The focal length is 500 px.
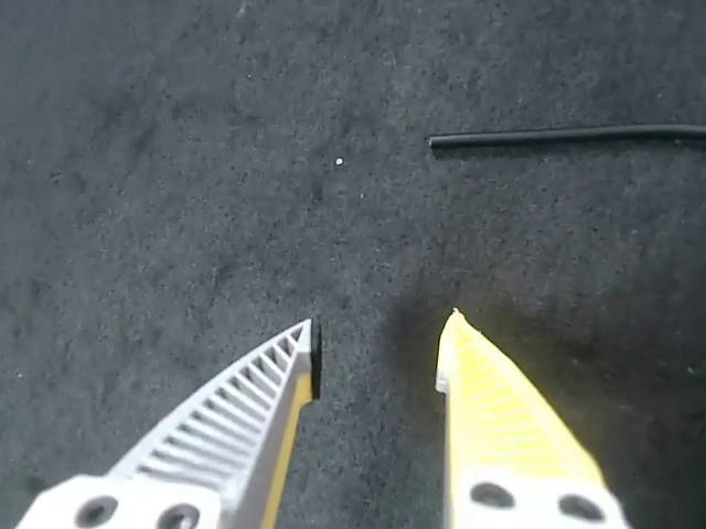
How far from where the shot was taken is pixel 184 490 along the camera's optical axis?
7.3 centimetres

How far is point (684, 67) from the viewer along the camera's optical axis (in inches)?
4.98

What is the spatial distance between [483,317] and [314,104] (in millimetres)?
81

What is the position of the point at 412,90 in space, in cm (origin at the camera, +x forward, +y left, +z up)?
(14.6, -2.1, 4.8)

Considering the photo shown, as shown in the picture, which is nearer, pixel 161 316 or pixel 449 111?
pixel 449 111

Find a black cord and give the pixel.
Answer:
[574, 135]

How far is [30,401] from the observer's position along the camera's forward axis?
17.4 cm

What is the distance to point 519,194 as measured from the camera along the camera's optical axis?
13.5cm

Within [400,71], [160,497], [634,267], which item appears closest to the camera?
[160,497]

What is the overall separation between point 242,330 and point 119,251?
0.052m

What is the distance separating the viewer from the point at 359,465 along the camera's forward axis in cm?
14.1

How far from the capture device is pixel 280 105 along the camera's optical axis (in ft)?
0.516

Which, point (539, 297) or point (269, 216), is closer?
point (539, 297)

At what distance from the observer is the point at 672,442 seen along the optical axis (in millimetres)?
120

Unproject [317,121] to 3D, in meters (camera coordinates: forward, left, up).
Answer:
(0.153, 0.007, 0.042)

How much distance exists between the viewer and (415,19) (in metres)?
0.147

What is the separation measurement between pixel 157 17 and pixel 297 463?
153 millimetres

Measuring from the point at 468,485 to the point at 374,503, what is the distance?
73 millimetres
